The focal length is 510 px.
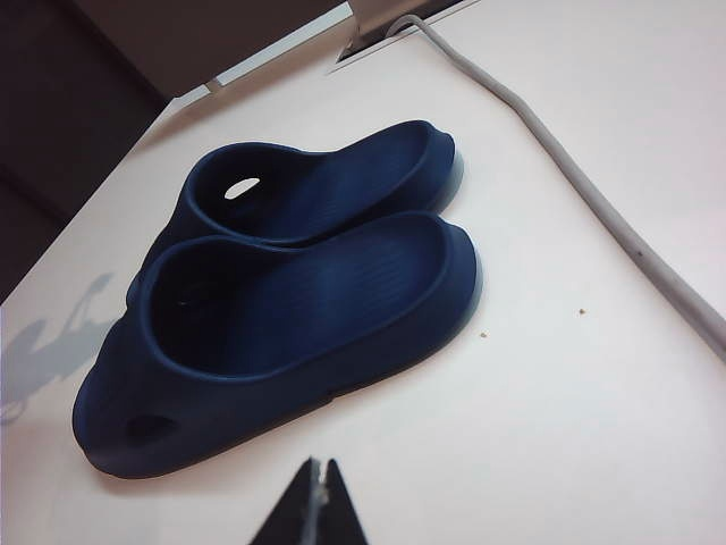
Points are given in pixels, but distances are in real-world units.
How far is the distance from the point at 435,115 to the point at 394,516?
11.14 inches

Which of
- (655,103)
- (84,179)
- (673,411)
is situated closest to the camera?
(673,411)

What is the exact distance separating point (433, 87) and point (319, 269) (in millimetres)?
206

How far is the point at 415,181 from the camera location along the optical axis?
288mm

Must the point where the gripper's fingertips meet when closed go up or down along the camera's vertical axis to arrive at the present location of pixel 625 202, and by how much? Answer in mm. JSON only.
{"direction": "up", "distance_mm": 67}

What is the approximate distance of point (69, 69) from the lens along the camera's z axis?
2894mm

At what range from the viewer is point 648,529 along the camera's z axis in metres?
0.148

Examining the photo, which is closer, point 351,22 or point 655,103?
point 655,103

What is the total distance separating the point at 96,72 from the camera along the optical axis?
119.18 inches

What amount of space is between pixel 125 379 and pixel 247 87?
0.593 metres

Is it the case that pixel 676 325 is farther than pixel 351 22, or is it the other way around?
pixel 351 22

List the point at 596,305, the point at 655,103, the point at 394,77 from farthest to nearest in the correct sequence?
the point at 394,77 → the point at 655,103 → the point at 596,305

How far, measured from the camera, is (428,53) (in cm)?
46.6

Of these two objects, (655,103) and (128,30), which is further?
(128,30)

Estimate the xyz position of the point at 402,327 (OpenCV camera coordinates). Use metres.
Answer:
(0.014, 0.025, 0.226)

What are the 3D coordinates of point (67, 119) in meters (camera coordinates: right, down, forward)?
(-1.657, -0.828, 2.843)

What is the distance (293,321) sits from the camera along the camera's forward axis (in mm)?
274

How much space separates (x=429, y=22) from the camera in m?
0.518

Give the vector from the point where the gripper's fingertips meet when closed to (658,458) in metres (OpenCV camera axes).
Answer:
(0.098, 0.020, 0.063)

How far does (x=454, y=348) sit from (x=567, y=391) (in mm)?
55

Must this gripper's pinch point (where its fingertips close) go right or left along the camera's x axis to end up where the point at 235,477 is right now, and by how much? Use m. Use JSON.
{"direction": "left", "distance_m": 0.057}

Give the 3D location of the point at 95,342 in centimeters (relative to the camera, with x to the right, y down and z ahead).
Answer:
(-24.1, 6.3, 45.7)

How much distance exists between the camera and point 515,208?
0.268 meters

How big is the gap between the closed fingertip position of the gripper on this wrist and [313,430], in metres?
0.156

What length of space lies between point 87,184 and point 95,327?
2.780 meters

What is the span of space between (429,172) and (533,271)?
0.090 meters

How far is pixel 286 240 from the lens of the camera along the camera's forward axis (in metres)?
0.316
